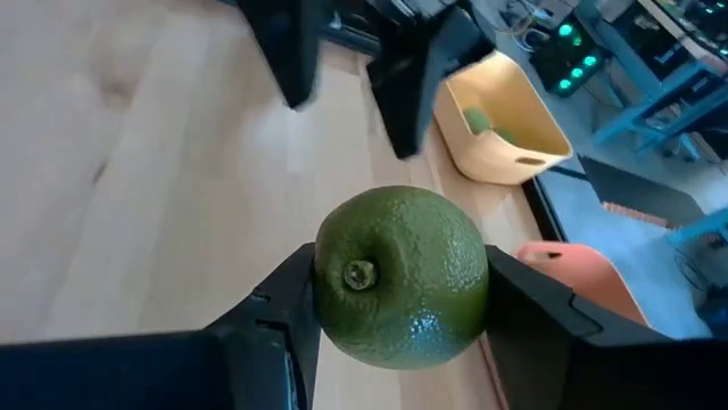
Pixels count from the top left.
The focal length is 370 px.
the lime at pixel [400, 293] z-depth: 7.9 centimetres
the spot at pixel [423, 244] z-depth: 8.1 centimetres
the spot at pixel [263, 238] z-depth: 30.6 centimetres
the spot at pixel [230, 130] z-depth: 35.5 centimetres
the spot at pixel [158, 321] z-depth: 24.0 centimetres
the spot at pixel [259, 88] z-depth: 40.6 centimetres
